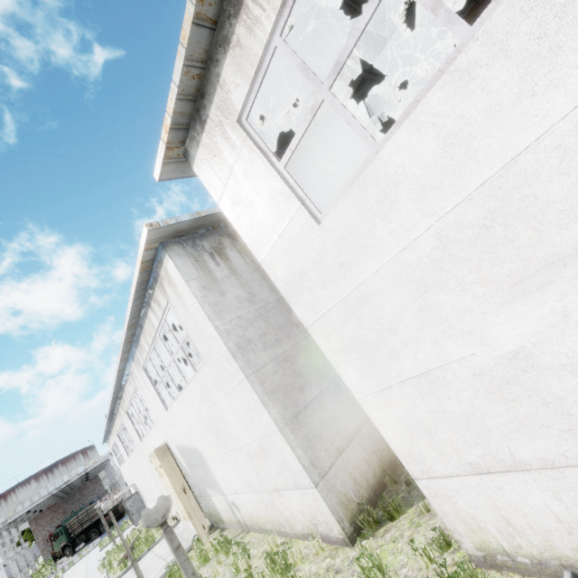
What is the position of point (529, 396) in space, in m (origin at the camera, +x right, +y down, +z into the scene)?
(2.39, 1.06, 2.87)

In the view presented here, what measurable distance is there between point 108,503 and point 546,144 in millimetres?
14434

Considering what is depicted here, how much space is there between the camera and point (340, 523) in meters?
5.87

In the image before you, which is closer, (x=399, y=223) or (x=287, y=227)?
(x=399, y=223)

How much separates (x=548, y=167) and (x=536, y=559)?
4.29m

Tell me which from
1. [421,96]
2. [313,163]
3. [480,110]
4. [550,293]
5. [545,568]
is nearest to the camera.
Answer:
[550,293]

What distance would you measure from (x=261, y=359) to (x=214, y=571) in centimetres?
663

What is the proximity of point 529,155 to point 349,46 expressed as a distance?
2092 mm

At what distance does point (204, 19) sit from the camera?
387cm

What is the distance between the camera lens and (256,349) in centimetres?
705

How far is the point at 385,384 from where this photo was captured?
4004 mm

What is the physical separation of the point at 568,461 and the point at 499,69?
3.62 meters

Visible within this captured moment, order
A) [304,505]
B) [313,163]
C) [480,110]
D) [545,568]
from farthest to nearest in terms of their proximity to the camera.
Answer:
[313,163] > [304,505] > [545,568] > [480,110]

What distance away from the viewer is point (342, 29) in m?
5.73

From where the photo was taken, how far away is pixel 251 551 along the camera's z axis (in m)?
8.23

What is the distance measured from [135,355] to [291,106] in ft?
36.1

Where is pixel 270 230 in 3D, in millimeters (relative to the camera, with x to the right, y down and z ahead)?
(-293, -923, 4578)

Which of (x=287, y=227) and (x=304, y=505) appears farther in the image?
(x=304, y=505)

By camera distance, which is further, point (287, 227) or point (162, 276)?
point (162, 276)

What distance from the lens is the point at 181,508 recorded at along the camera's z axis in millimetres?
15344

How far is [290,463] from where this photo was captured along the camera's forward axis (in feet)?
20.9

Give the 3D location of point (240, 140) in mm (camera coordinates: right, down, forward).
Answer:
(-737, -2267, 4410)

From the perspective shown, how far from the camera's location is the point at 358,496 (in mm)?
6355
